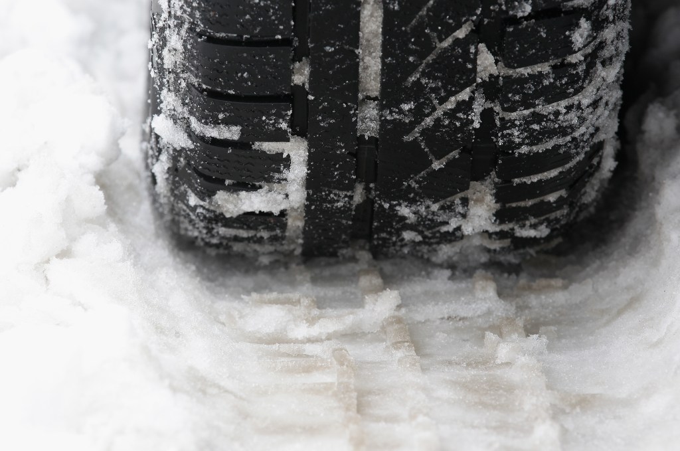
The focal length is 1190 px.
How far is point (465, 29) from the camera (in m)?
0.465
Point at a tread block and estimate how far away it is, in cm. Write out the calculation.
Location: (549, 123)
Edges: (499, 139), (609, 107)
Span in pixels = sqrt((609 - 499)^2 + (139 - 107)^2) = 115 px
Actual span: about 4.8 cm
Distance = focal length * actual span / span in pixels = 1190 * 4.8 / 115 = 49.7 cm
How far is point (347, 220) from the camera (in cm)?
52.9
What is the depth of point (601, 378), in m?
0.489
